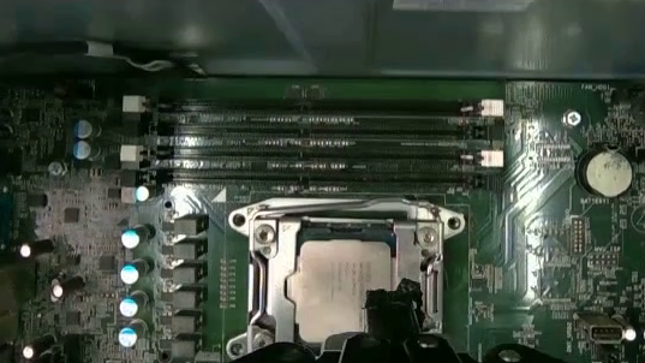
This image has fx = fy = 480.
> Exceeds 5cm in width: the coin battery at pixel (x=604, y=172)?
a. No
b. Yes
a. No
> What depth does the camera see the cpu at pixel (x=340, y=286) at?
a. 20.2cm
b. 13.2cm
a. 20.2cm
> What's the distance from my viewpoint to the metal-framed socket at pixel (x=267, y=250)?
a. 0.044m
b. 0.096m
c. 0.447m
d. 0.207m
d. 0.207m
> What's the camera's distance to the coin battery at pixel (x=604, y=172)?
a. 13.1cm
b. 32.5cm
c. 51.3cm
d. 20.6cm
d. 20.6cm
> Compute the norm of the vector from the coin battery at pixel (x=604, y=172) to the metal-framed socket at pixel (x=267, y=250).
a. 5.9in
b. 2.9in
a. 5.9in
